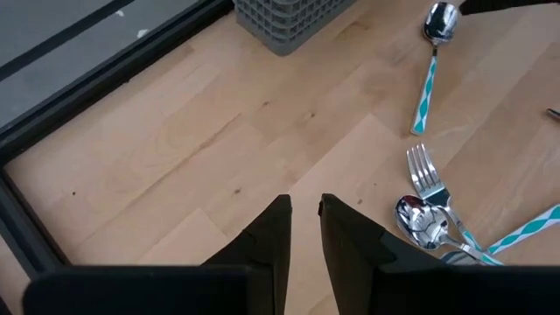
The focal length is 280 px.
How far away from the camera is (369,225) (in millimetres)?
78

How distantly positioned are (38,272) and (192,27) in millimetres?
278

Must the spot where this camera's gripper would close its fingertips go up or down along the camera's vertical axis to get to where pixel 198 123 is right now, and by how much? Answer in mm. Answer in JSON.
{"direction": "up", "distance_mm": 57}

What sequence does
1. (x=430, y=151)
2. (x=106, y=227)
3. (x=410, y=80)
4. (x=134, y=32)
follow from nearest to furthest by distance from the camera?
1. (x=106, y=227)
2. (x=430, y=151)
3. (x=410, y=80)
4. (x=134, y=32)

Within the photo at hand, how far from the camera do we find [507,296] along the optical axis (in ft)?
0.117

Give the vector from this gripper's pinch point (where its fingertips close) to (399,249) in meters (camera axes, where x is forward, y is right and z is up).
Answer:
(-0.046, 0.016, -0.001)

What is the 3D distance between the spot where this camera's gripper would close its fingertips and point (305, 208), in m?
0.161

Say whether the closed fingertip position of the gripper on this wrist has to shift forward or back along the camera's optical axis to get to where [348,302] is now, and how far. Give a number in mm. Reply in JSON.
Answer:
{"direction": "back", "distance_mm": 34}

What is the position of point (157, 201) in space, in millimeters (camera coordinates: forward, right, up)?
(264, -117, -39)

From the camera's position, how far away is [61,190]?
26.4cm

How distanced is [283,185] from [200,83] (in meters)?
0.145

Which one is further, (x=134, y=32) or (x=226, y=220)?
(x=134, y=32)

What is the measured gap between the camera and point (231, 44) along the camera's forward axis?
32.7 centimetres

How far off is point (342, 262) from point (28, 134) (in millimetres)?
328

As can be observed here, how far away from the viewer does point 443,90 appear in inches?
12.51

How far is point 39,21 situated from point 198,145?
163.4 centimetres

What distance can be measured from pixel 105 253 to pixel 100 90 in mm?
166

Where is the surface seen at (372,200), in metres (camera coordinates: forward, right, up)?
(0.273, 0.087, -0.039)

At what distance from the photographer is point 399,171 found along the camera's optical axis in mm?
283

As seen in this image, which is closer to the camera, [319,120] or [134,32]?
[319,120]

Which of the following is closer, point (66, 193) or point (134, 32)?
point (66, 193)

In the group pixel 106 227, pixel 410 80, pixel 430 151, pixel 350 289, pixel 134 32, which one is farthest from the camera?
pixel 134 32

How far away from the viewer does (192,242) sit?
0.831 feet

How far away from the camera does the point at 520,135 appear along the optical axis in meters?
0.303

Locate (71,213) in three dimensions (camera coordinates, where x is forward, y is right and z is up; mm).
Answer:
(257, -194, -48)

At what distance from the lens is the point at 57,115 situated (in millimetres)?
277

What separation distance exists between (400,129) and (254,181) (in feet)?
0.535
